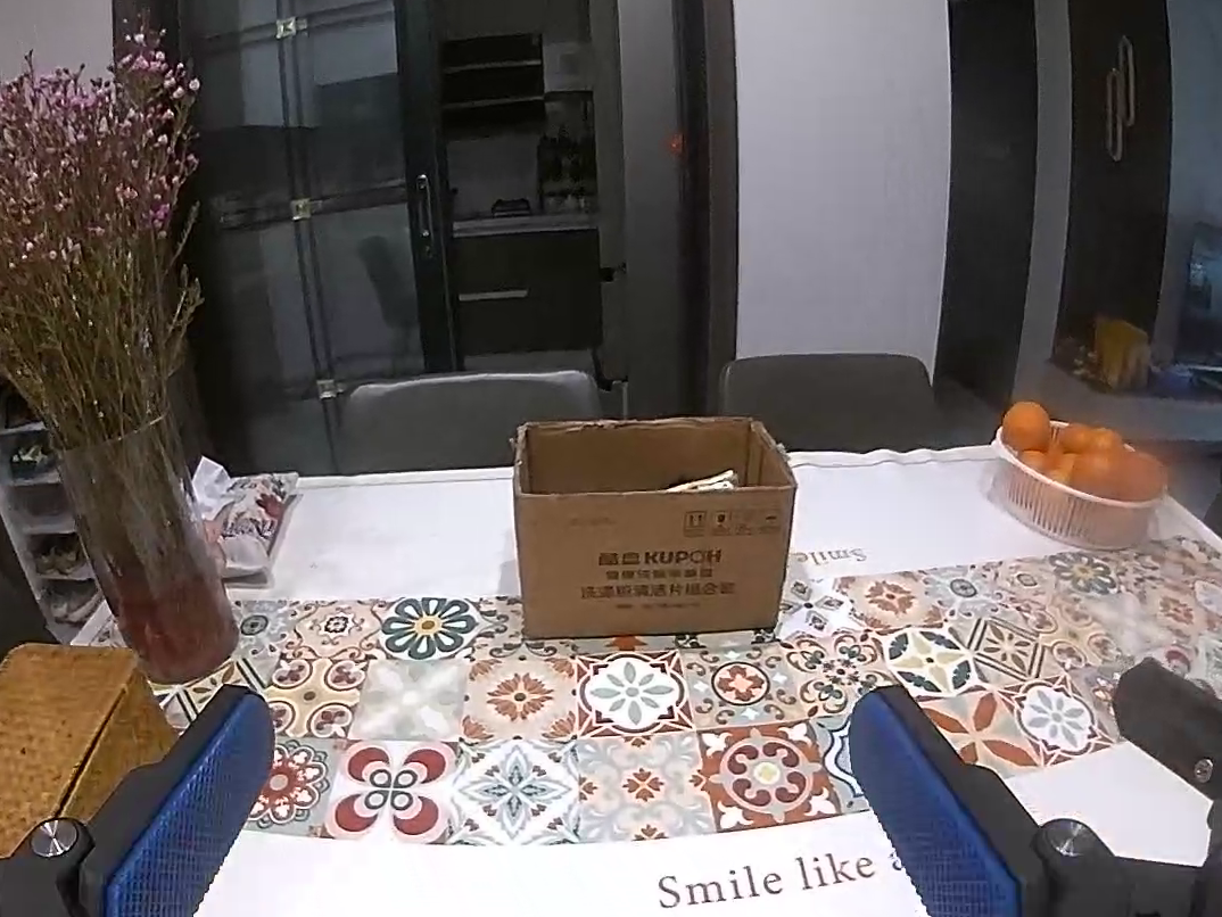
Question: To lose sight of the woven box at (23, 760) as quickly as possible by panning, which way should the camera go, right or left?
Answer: right

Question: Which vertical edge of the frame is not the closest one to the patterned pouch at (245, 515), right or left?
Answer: right

